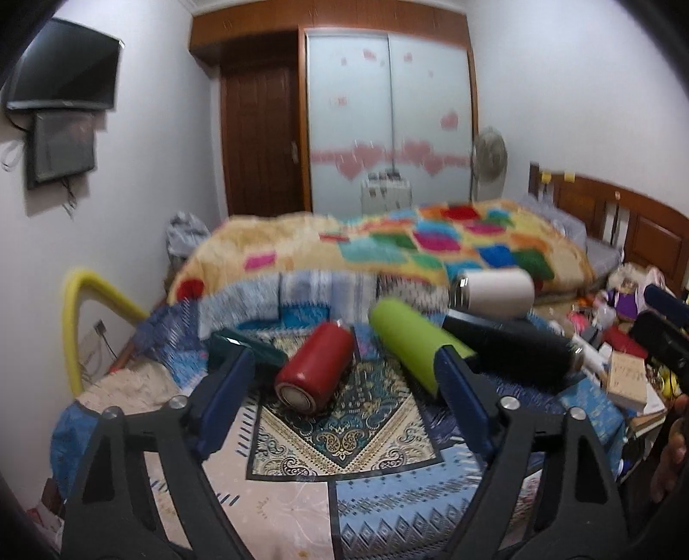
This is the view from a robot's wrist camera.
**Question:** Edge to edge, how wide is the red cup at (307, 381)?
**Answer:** about 5.7 cm

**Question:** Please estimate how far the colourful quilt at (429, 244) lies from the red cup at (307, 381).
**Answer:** about 70.4 cm

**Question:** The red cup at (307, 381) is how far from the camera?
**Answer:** about 24.6 cm

